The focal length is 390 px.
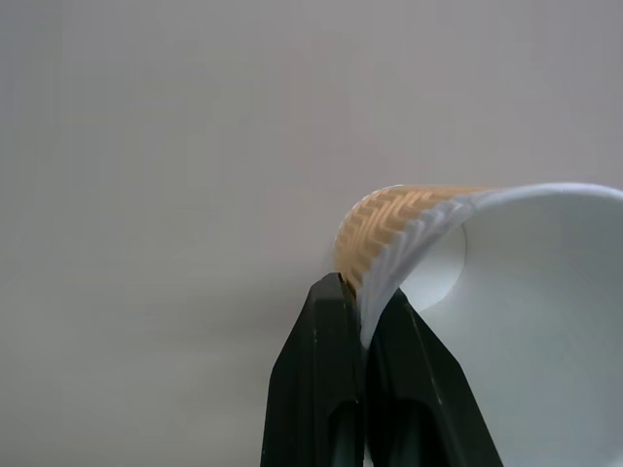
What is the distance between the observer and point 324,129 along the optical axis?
195mm

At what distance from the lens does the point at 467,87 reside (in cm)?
21.6

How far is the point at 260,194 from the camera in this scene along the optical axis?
0.196 meters

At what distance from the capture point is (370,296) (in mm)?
70

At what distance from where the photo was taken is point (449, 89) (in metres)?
0.213

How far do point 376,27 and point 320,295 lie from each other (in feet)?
0.536

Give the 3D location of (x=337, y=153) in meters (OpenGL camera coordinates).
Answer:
(0.016, 0.042, -0.201)

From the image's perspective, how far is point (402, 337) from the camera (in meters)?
0.064

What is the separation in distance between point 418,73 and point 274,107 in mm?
81

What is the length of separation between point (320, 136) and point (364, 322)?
0.468 ft

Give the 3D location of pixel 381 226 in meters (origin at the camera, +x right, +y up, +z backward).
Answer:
(0.016, 0.002, -0.082)

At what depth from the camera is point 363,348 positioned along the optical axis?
2.63 inches

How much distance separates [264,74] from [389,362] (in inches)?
6.03

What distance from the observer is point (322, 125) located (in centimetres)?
19.4

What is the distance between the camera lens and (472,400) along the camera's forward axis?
0.200ft

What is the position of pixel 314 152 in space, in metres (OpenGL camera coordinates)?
(0.005, 0.042, -0.197)
